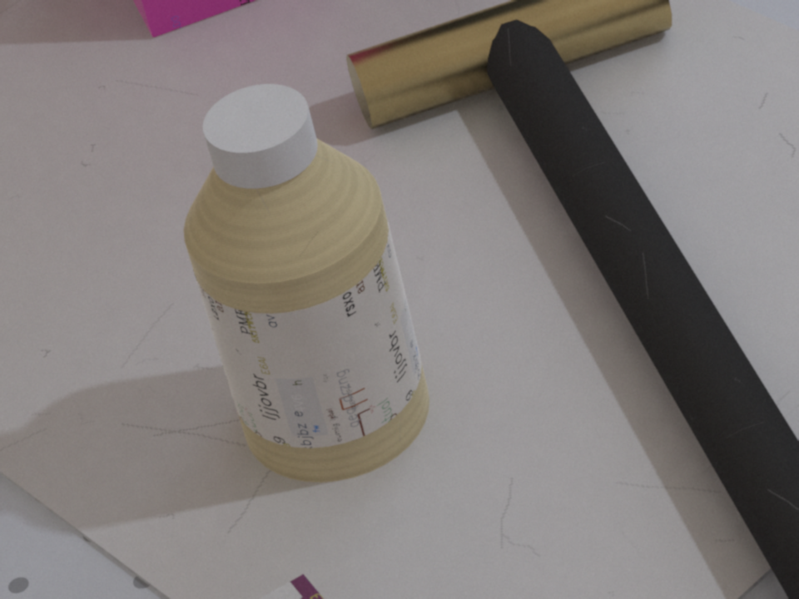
### Tell me the distance from the viewpoint to the surface at (x=325, y=131). (Unit: millimeters) Number only.
922

### Estimate depth: the surface at (x=727, y=285). (Unit: millimeters) Number only.
829

### In this image, is the surface at (x=388, y=63) over 2000 mm away from the camera?
No

### Looking at this photo, would you say the surface at (x=775, y=573) is nearer to the camera than the surface at (x=442, y=106)?
Yes

